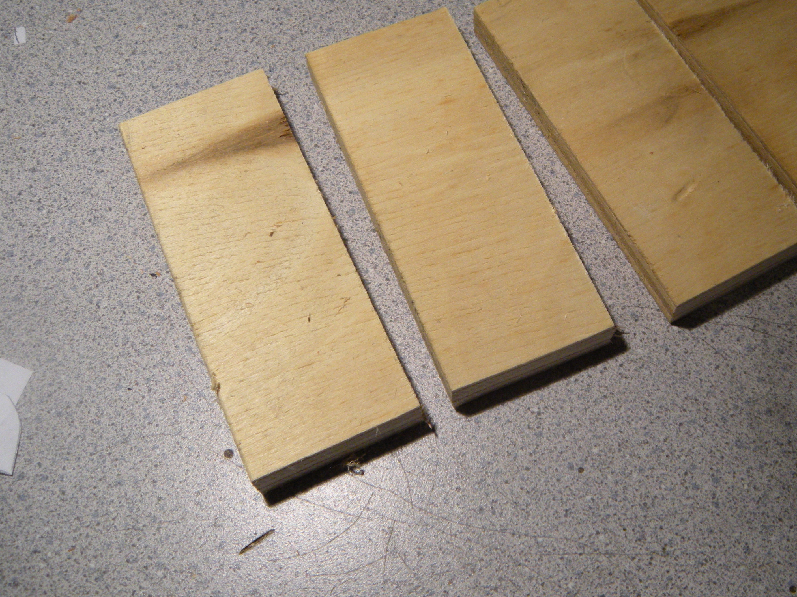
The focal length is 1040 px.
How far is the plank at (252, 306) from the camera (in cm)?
29.0
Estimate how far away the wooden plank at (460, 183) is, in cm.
30.3
